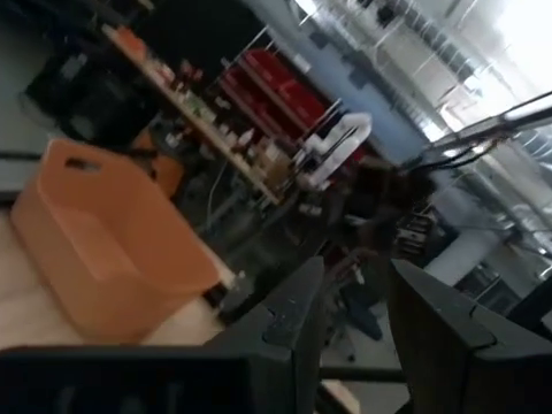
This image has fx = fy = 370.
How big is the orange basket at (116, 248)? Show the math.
Actual size: about 27.3 cm
Opposite edges: (44, 156), (165, 320)
Size in pixels = sqrt((165 - 44)^2 + (320 - 156)^2) = 204 px
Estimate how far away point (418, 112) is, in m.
4.741
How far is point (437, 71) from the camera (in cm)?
444.9
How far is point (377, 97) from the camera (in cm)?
482.8
